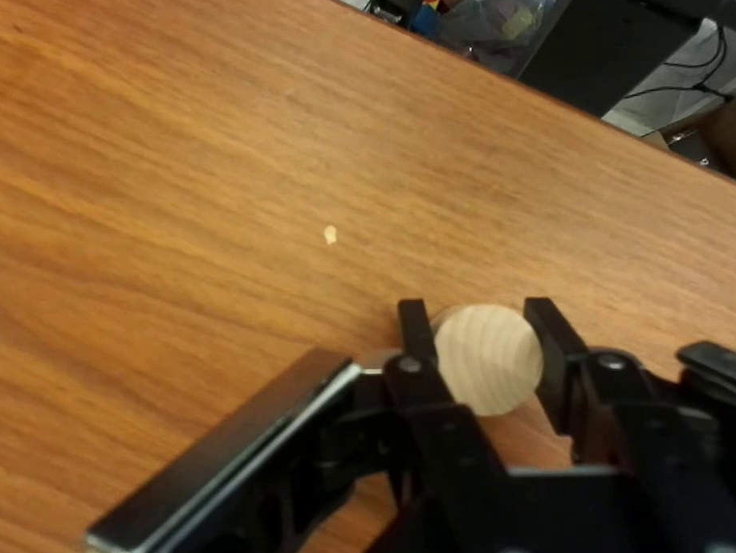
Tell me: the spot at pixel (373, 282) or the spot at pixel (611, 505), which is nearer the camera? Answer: spot at pixel (611, 505)
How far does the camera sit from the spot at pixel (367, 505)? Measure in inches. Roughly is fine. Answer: 7
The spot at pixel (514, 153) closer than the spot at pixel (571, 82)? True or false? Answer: true
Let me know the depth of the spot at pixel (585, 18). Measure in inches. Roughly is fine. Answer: 16
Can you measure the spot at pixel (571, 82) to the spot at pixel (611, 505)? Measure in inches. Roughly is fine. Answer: 18
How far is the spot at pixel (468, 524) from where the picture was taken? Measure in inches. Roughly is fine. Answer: 3
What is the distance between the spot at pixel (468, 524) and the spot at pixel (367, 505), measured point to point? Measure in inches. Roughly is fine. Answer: 5
